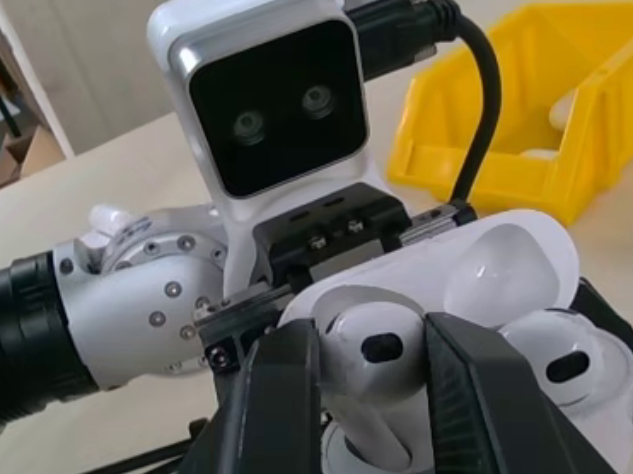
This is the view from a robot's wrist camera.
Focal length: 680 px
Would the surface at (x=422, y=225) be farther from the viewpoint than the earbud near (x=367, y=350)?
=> yes
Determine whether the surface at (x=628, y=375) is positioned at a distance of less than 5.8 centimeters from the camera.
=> no
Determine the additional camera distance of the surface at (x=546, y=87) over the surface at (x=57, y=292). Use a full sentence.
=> Relative to the camera, the surface at (x=546, y=87) is deeper than the surface at (x=57, y=292) by 24.9 centimeters.
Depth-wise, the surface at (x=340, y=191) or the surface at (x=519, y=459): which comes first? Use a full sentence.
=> Comparing how far the surface at (x=340, y=191) and the surface at (x=519, y=459) are from the camera, the nearer is the surface at (x=519, y=459).
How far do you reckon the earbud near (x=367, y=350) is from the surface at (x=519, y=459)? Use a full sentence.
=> From the earbud near (x=367, y=350) to the surface at (x=519, y=459) it is 3.8 centimeters.
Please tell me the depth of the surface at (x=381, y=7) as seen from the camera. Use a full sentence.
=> The range from the camera to the surface at (x=381, y=7) is 17.8 centimeters.
